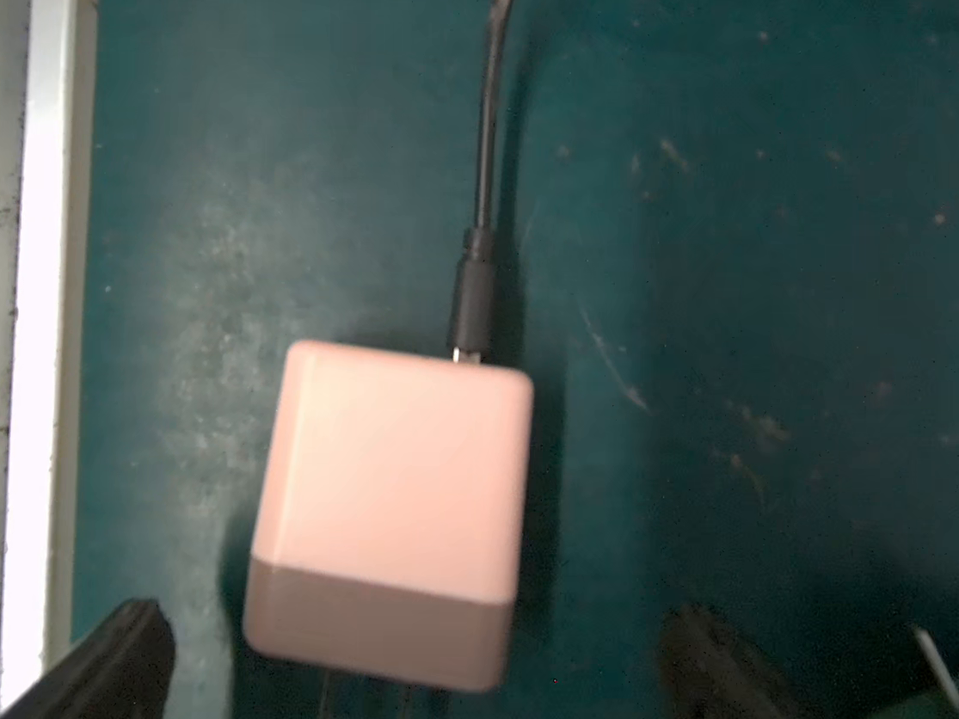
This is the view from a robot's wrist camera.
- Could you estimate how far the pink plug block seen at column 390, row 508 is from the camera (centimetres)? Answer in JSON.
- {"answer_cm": 8.8}
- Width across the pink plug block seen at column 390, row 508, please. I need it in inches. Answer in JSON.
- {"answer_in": 1.6}
